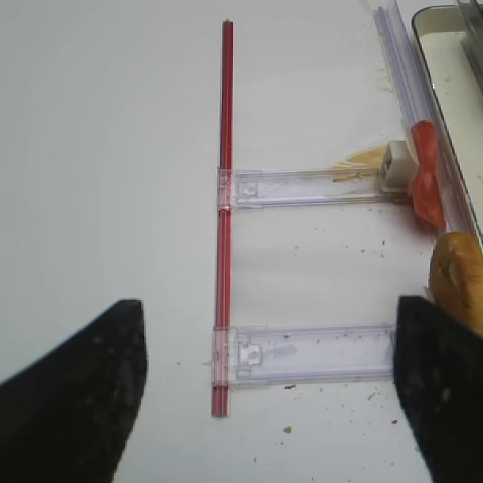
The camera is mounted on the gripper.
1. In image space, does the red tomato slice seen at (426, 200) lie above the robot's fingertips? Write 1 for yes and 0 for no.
1.
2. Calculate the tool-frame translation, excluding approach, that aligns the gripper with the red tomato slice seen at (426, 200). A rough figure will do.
It's 5 inches right and 2 inches down.
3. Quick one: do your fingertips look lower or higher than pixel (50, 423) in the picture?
The fingertips are higher in the picture.
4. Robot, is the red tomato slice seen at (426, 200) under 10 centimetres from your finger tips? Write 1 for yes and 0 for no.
0
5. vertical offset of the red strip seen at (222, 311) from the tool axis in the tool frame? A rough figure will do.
It's 5 inches down in the gripper's frame.
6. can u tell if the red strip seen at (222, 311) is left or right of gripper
I'd say left.
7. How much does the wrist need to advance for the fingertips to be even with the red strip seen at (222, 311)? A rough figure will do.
Something like 8 inches.
